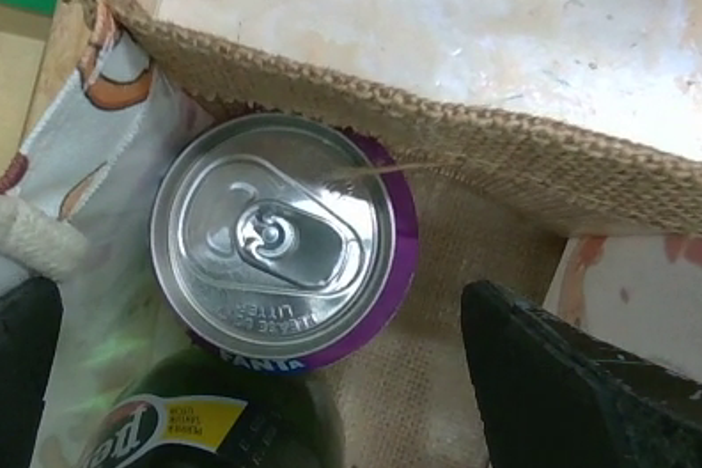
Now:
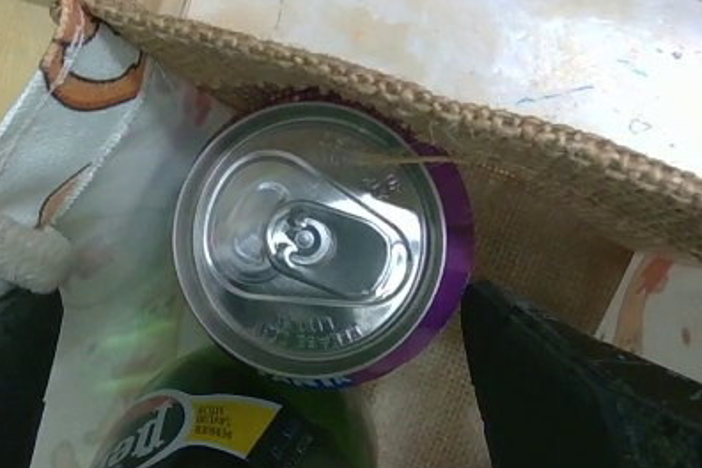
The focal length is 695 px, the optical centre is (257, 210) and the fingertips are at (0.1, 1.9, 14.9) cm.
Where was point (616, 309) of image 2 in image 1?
[557, 285]
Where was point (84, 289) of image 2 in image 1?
[81, 288]
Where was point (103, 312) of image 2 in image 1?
[94, 312]
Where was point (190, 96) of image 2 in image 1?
[183, 103]
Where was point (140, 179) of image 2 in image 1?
[135, 181]
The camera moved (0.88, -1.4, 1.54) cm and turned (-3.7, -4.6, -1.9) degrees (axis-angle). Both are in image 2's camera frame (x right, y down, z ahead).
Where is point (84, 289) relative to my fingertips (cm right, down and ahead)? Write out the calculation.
Match in image 1: (81, 288)
Lens distortion: small
Without the rotation = (81, 288) rotated by (3.7, 4.6, 1.9) degrees = (138, 237)
Disparity in x = 138 - 84 = 54 px
Pixels from centre = 138 - 257 = -119 px
Depth = (focal length · move right - pixels from centre · move ahead) / disparity = (695 · 0.88 - (-119) · 1.54) / 54 = (611.6 - (-183.26)) / 54 = 794.86 / 54 = 14.7 cm
Right of the camera = (x - centre x) · depth / focal length = (84 - 257) · 14.7 / 695 = -3.7 cm
Down from the camera = (y - centre y) · depth / focal length = (289 - 210) · 14.7 / 695 = 1.7 cm
From the fingertips = (right, down, depth) - fingertips = (-3.7, 1.7, 14.7) - (0.1, 1.9, 14.9) = (-3.8, -0.2, -0.2) cm
Between the fingers? maybe
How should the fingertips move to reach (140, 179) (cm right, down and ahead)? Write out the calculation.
Match in image 1: (135, 181)
Lens distortion: small
Without the rotation = (135, 181) rotated by (3.7, 4.6, 1.9) degrees = (193, 133)
Disparity in x = 193 - 140 = 53 px
Pixels from centre = 193 - 257 = -64 px
Depth = (focal length · move right - pixels from centre · move ahead) / disparity = (695 · 0.88 - (-64) · 1.54) / 53 = (611.6 - (-98.56)) / 53 = 710.16 / 53 = 13.4 cm
Right of the camera = (x - centre x) · depth / focal length = (140 - 257) · 13.4 / 695 = -2.3 cm
Down from the camera = (y - centre y) · depth / focal length = (179 - 210) · 13.4 / 695 = -0.6 cm
From the fingertips = (right, down, depth) - fingertips = (-2.3, -0.6, 13.4) - (0.1, 1.9, 14.9) = (-2.4, -2.5, -1.5) cm
Between the fingers? no
